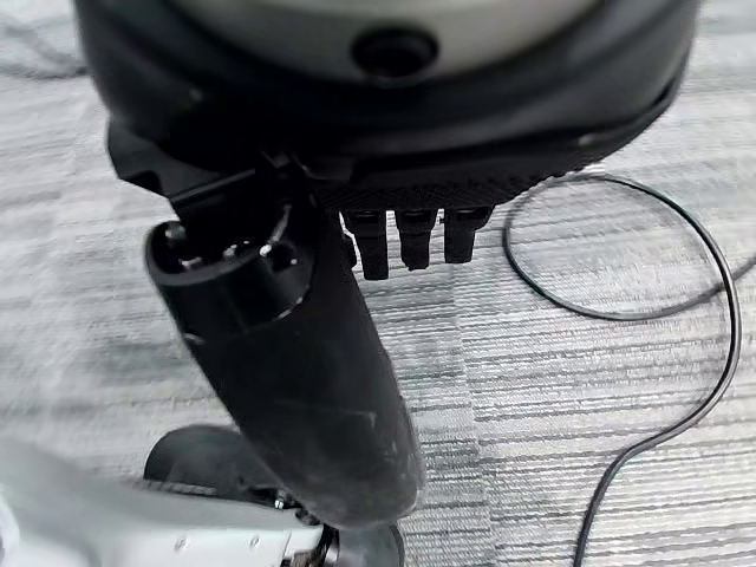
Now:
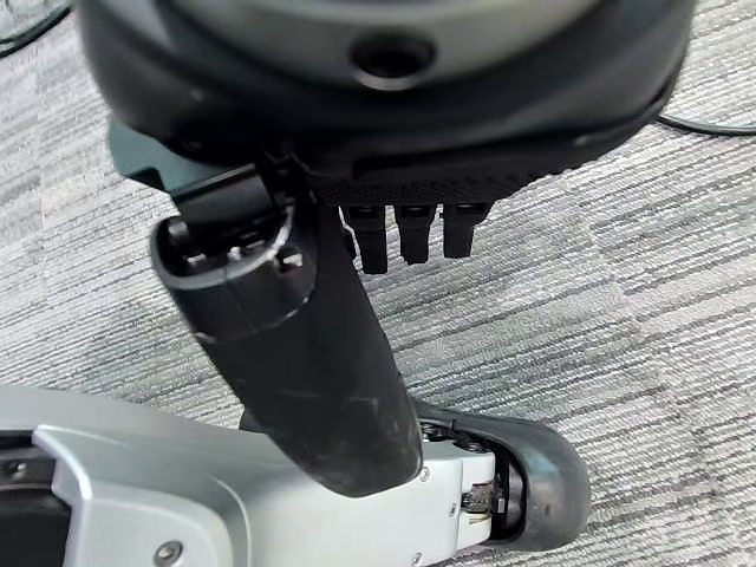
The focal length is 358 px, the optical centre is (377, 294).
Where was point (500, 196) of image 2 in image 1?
on the gripper
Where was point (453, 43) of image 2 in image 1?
on the gripper
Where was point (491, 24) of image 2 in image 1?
on the gripper
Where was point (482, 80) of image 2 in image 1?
on the gripper
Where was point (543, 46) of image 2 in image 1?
on the gripper
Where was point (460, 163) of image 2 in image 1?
on the gripper
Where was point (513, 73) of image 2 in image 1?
on the gripper
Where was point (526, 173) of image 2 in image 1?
on the gripper
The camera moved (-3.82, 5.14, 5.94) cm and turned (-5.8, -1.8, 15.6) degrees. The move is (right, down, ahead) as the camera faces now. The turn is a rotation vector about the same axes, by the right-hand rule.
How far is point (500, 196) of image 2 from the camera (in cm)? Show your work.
In image 1: it moves with the camera, so can't triangulate
Depth ≈ 7.0 cm
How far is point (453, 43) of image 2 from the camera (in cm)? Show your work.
In image 1: it moves with the camera, so can't triangulate
Depth ≈ 4.0 cm
